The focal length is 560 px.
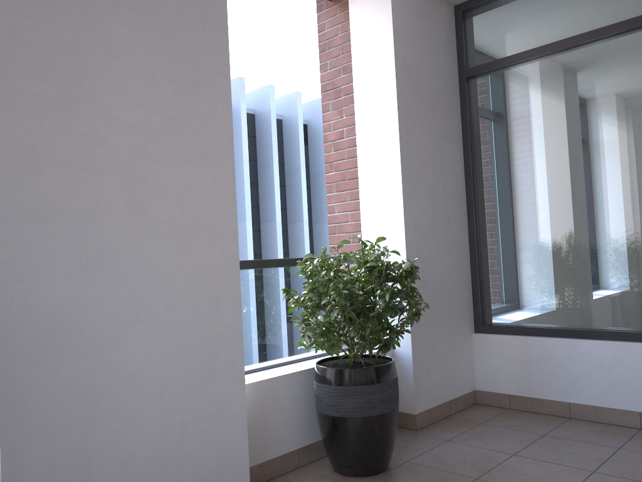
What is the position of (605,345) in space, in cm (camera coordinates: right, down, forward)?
(173, 63, 337)

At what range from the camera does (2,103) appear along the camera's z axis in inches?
73.5

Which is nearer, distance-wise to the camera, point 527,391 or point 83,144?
point 83,144

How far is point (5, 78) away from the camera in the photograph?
188 cm

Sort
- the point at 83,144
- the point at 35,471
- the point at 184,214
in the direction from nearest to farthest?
the point at 35,471
the point at 83,144
the point at 184,214

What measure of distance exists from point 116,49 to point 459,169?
258 centimetres

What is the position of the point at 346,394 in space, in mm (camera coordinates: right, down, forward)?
(123, 743, 2696)

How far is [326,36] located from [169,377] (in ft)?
8.82

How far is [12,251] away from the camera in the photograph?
6.09 feet

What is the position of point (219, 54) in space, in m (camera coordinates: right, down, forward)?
(-0.46, -0.85, 2.53)

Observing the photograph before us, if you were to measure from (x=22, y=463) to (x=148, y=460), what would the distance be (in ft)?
1.53

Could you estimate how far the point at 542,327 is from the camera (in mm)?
3692

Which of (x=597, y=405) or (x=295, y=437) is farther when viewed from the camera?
(x=597, y=405)

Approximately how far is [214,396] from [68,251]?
2.87 feet

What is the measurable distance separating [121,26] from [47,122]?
1.69 ft

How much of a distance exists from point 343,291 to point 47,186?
131 cm

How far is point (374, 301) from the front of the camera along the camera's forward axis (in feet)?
10.0

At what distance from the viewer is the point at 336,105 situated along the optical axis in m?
3.87

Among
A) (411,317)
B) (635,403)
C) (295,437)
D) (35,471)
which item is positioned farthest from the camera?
(635,403)

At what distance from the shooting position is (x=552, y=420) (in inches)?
138

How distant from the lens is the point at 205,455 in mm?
2342

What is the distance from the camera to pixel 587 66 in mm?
3485

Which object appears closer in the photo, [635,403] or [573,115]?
[635,403]
